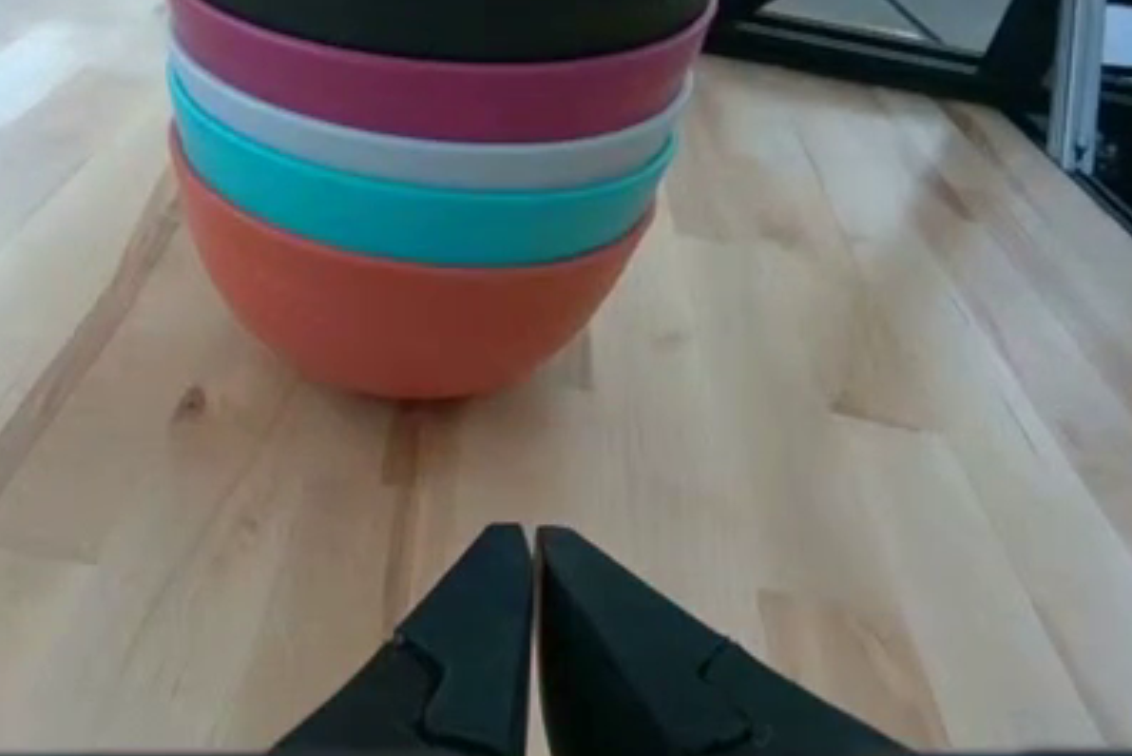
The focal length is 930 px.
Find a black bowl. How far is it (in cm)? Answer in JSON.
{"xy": [372, 4], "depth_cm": 19.0}
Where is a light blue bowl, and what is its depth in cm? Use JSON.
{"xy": [372, 218], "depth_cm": 22.4}
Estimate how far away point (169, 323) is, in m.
0.293
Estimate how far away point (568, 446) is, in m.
0.275
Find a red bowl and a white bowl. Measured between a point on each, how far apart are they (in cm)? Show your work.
Red bowl: pixel (403, 332), depth ~ 24.8 cm
White bowl: pixel (434, 164), depth ~ 21.5 cm
Offset across the image ~ 3.8 cm
Depth offset = 24.8 - 21.5 = 3.3 cm
Straight-line distance = sqrt(offset across the image**2 + depth offset**2) = sqrt(3.8**2 + 3.3**2) = 5.0 cm
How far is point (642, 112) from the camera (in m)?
0.226
